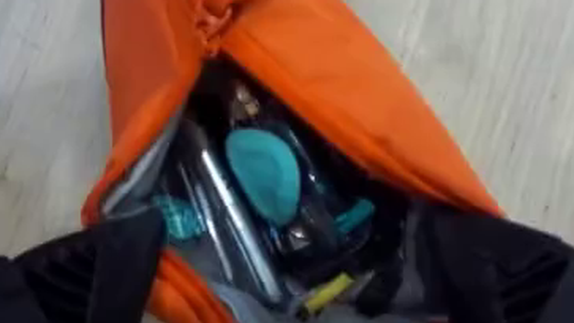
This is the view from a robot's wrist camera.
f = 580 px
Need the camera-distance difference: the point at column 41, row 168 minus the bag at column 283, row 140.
Just about 2 inches.
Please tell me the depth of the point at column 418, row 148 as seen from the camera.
Approximately 7 inches.
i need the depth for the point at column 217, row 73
Depth: 9 inches.
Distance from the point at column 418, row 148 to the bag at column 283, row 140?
I'd say 2 inches.
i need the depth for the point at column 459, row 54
Around 11 inches.
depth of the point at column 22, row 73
The depth is 11 inches.
